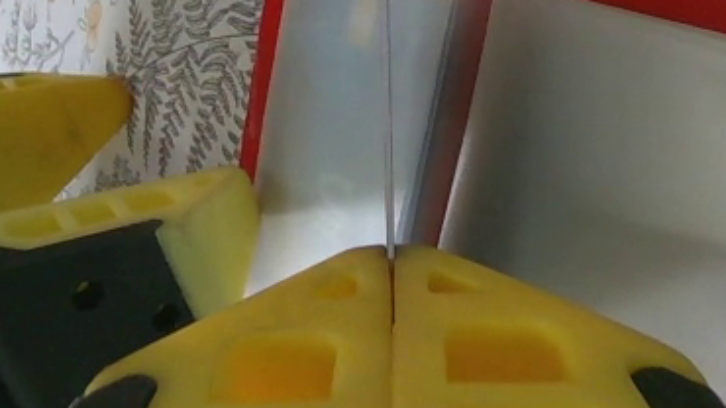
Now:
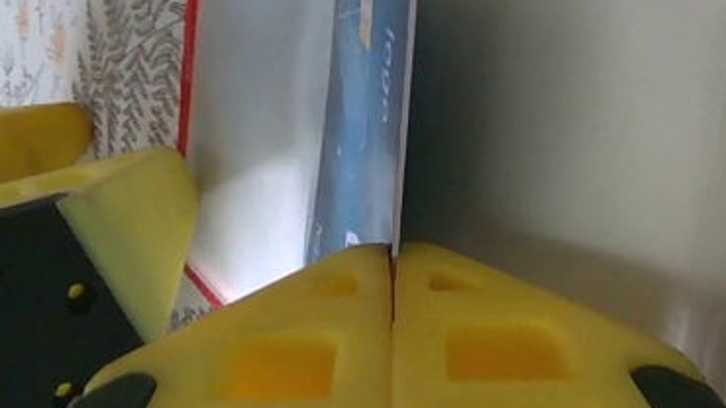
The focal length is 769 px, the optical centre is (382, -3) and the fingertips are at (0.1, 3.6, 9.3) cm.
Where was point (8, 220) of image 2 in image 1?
[113, 244]
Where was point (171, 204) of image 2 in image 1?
[241, 228]
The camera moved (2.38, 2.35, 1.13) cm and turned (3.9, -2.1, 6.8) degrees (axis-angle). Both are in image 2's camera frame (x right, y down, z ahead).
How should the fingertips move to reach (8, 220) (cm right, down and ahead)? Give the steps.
In image 1: (113, 244)
Lens distortion: small
Without the rotation = (113, 244) rotated by (-3.9, 2.1, -6.8) degrees = (172, 329)
Disparity in x = 172 - 8 = 164 px
Pixels from centre = 172 - 382 = -210 px
Depth = (focal length * move right - pixels from centre * move ahead) / disparity = (769 * 2.38 - (-210) * 1.13) / 164 = (1830.22 - (-237.3)) / 164 = 2067.52 / 164 = 12.6 cm
Right of the camera = (x - centre x) * depth / focal length = (8 - 382) * 12.6 / 769 = -6.1 cm
Down from the camera = (y - centre y) * depth / focal length = (220 - (-3)) * 12.6 / 769 = 3.7 cm
From the fingertips = (right, down, depth) - fingertips = (-6.1, 3.7, 12.6) - (0.1, 3.6, 9.3) = (-6.2, 0.1, 3.3) cm
Between the fingers? no
